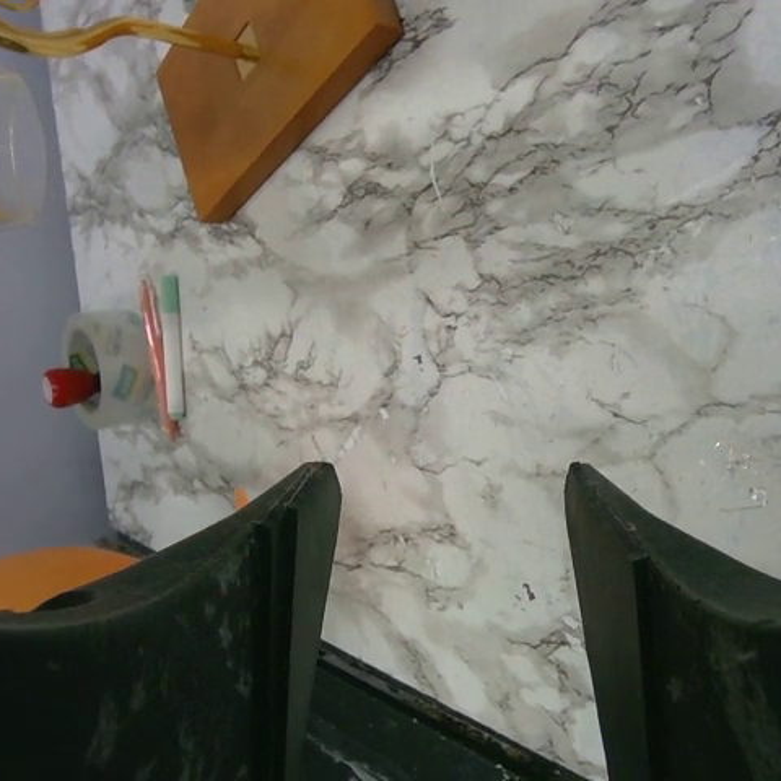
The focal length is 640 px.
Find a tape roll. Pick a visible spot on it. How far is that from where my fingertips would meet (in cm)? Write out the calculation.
Where the fingertips would meet: pixel (448, 479), depth ~ 14.9 cm
Tape roll: pixel (104, 342), depth ~ 55.0 cm
Forward = object depth - fingertip depth = 55.0 - 14.9 = 40.1 cm
Right of the fingertips ~ -31.5 cm
Down from the fingertips ~ -6.5 cm
Distance = sqrt(forward**2 + right**2 + down**2) = sqrt(40.1**2 + (-31.5)**2 + (-6.5)**2) = 51.4 cm
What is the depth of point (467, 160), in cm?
31.3
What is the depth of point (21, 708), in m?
0.051
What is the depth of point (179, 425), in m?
0.563
